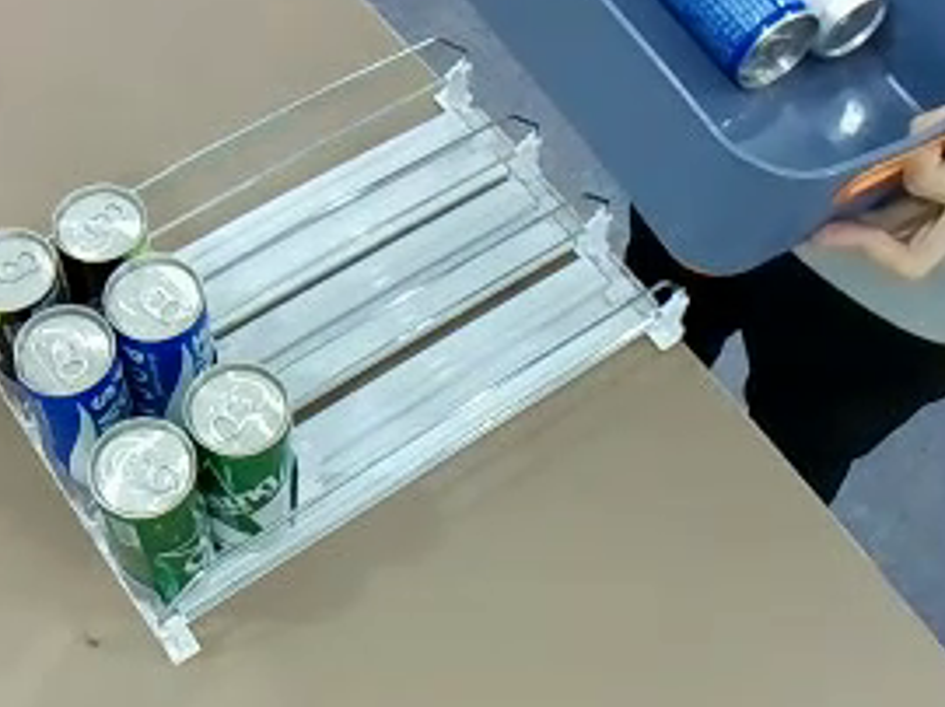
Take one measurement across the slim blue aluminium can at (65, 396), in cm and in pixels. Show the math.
Physical span ≈ 4.7 cm
Endpoints: (32, 405), (123, 382)
Apparent span = sqrt((123 - 32)^2 + (405 - 382)^2) = 94 px
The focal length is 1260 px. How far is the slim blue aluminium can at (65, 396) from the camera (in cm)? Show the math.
Depth = focal length * physical span / apparent span = 1260 * 4.7 / 94 = 63.0 cm
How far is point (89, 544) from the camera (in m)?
0.709
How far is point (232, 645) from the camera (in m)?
0.692
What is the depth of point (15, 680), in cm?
67.4
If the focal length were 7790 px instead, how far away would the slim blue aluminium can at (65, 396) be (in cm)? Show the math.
Depth = focal length * physical span / apparent span = 7790 * 4.7 / 94 = 389.5 cm
